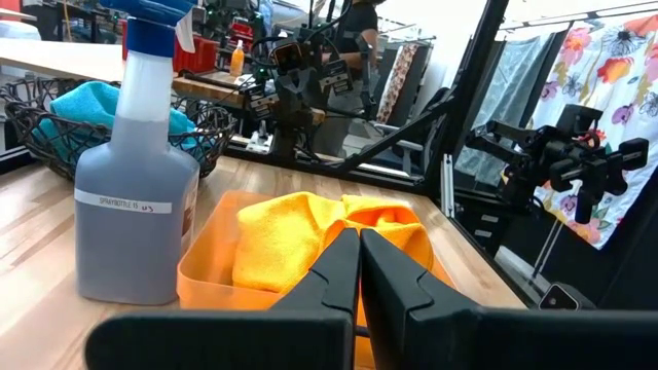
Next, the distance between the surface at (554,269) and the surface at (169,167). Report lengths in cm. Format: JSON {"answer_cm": 246.0}
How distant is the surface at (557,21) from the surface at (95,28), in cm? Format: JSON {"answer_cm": 524.5}
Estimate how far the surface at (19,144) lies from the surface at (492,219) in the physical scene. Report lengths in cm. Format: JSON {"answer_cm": 99.3}
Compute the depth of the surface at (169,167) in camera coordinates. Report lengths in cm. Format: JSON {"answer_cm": 27.7}
